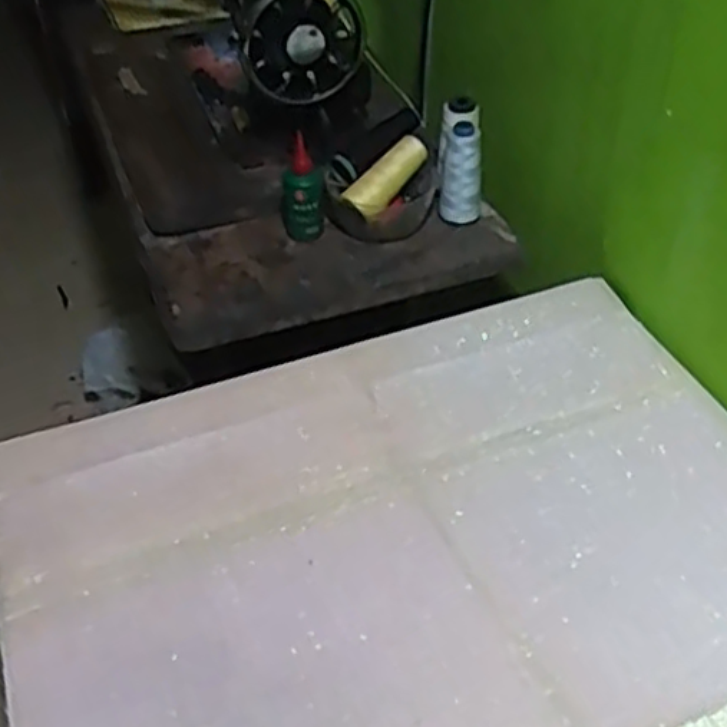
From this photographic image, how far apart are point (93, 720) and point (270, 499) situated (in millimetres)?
207

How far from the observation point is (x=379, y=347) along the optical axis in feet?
2.866

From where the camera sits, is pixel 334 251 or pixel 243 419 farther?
pixel 334 251

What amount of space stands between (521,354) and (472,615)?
10.64 inches

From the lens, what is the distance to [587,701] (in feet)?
2.030

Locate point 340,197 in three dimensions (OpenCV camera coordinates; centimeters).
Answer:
(-2.5, -18.2, 100.8)

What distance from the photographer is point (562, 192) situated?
0.991 metres

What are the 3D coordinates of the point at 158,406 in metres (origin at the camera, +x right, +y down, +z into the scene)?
(-0.178, 0.037, 0.819)

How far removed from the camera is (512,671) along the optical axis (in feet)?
2.099

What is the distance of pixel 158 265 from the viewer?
3.211 ft

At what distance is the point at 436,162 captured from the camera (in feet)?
3.391

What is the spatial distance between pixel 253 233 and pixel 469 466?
405mm

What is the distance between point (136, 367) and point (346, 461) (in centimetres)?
118.2

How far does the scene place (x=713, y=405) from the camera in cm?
80.8

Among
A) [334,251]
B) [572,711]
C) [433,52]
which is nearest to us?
[572,711]

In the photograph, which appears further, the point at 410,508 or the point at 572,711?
the point at 410,508

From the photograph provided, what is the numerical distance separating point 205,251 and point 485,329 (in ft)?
1.075

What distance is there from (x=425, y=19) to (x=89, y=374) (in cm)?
110.8

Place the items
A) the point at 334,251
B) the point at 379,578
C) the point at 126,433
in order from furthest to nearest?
the point at 334,251 → the point at 126,433 → the point at 379,578

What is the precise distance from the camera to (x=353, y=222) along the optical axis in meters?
1.008

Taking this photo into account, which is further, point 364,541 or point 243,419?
point 243,419

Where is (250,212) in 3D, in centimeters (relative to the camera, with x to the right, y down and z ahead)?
(-13.0, -17.3, 106.2)

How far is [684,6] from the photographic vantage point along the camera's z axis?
0.744m
